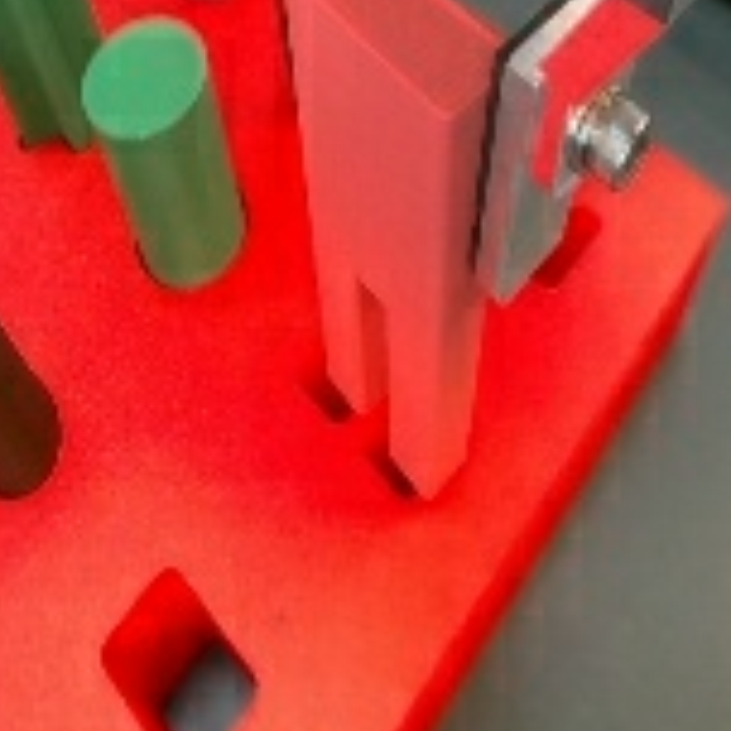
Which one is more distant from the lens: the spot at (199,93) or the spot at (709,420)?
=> The spot at (709,420)
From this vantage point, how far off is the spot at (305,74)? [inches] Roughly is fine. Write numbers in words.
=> Five inches
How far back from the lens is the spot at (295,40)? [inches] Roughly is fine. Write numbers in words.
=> Five inches
